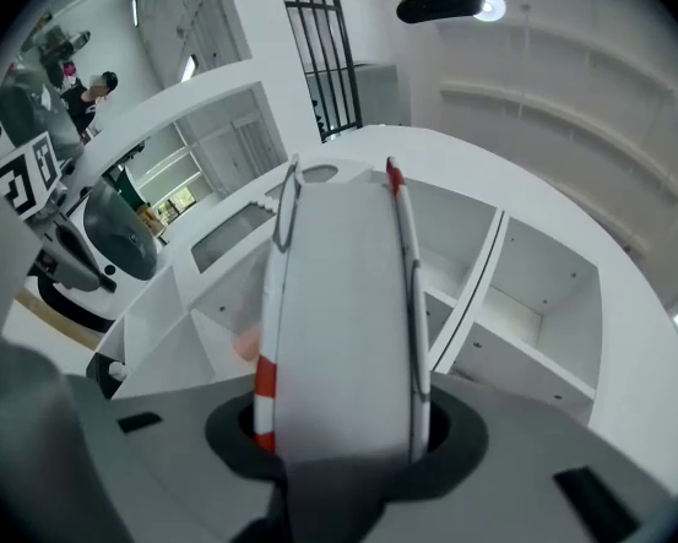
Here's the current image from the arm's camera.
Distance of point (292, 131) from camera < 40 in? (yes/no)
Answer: No
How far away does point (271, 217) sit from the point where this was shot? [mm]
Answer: 458 mm
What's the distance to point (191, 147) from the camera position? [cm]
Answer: 387.7 cm
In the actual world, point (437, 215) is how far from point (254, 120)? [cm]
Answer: 216.5 cm
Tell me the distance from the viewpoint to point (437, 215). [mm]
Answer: 487 mm
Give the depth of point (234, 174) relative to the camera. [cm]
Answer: 332.8 cm
